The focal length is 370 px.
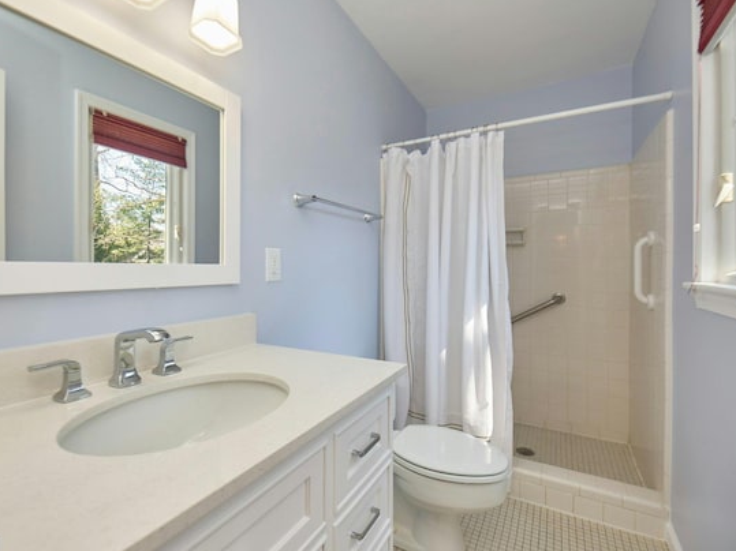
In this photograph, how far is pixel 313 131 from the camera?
1547 millimetres

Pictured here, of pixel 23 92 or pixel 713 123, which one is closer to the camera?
pixel 23 92

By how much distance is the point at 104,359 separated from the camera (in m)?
0.79

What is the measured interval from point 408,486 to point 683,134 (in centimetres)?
169

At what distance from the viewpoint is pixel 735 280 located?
3.62 feet

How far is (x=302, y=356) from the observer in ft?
3.47

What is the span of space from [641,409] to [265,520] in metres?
2.22

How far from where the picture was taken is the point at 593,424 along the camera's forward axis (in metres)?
2.47

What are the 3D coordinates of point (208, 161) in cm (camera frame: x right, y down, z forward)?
(-49, -35, 108)

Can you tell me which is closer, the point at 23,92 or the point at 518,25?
the point at 23,92

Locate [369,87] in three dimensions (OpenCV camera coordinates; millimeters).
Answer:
(-2, -1048, 2043)

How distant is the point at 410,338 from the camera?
2.04m

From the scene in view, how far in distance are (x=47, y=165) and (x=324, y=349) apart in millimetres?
1167

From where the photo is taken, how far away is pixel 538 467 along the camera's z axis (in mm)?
1895

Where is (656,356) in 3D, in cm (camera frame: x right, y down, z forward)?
(129, 37, 176)

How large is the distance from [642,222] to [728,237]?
38.0 inches

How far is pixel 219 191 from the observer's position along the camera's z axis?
1106mm

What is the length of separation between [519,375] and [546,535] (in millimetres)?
1174

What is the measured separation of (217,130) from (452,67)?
1.77 m

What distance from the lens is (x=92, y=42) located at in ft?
2.56

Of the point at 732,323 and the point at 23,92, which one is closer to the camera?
the point at 23,92

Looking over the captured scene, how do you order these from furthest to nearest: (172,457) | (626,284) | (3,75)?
(626,284), (3,75), (172,457)

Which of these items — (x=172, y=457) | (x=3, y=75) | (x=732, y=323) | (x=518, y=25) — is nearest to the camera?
(x=172, y=457)
